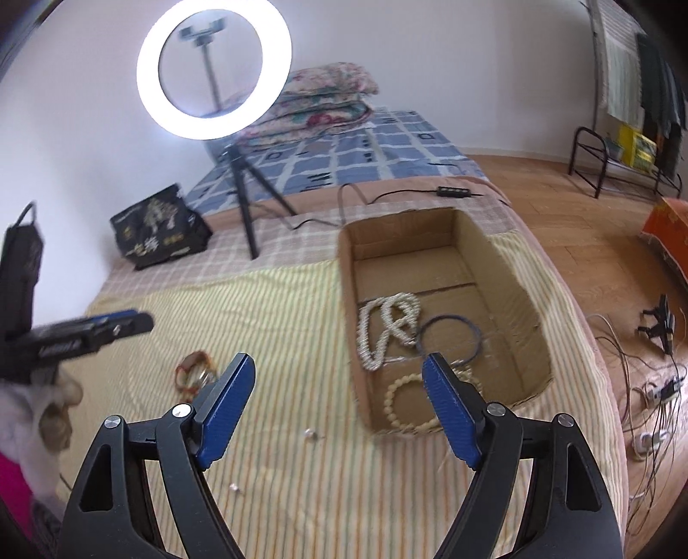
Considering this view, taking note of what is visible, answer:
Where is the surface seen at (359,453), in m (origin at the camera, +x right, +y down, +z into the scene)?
(0.018, 0.150, 0.204)

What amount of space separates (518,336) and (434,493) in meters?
0.170

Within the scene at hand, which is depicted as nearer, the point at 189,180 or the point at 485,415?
the point at 485,415

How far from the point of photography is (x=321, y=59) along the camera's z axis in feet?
3.520

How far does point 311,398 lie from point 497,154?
1.858 metres

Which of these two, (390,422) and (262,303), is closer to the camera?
(390,422)

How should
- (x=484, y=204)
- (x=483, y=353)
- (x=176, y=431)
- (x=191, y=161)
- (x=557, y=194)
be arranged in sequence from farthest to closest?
(x=557, y=194) → (x=191, y=161) → (x=484, y=204) → (x=483, y=353) → (x=176, y=431)

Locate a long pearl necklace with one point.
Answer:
(387,327)

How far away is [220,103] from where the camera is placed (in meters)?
0.307

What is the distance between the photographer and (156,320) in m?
0.369

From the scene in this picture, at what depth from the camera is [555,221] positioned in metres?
0.847

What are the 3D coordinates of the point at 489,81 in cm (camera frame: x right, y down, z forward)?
(90.0, -122.1, 102.7)

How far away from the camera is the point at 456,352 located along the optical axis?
246 millimetres

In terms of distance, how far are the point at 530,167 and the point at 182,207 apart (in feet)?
5.919

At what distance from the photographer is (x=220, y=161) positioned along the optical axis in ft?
3.560

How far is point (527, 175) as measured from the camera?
115.1 cm

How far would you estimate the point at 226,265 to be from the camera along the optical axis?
435mm

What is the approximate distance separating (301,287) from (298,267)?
0.039 m

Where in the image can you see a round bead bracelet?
[404, 404]

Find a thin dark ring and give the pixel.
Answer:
(449, 340)
